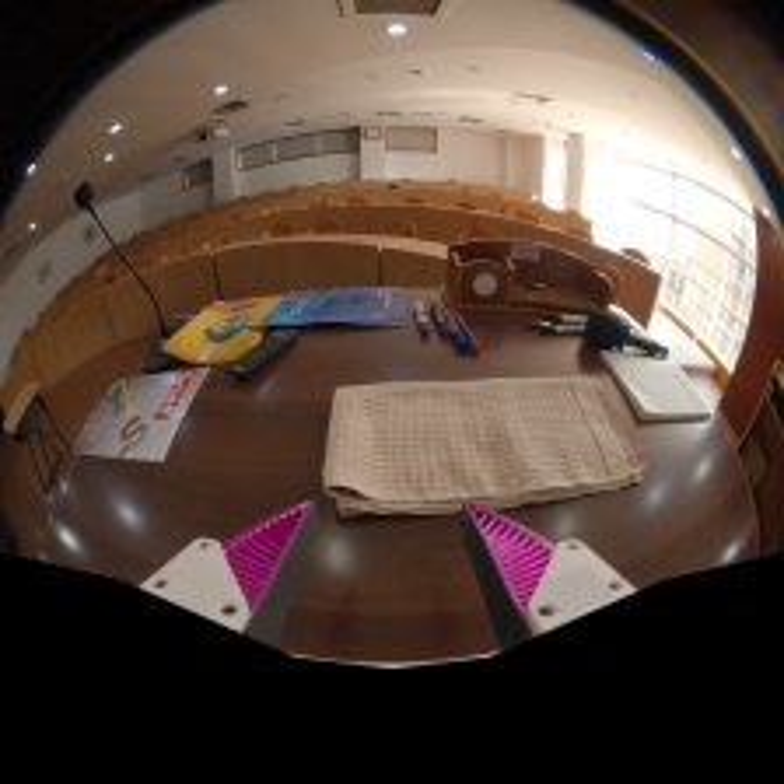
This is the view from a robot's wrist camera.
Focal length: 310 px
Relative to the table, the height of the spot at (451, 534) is 0.0 inches.
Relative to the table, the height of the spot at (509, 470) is 0.6 inches.
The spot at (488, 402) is 0.6 inches above the table.
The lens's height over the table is 10.2 inches.
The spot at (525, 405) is 0.6 inches above the table.
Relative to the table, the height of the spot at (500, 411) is 0.6 inches.
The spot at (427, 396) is 0.6 inches above the table.
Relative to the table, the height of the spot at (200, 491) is 0.0 inches.
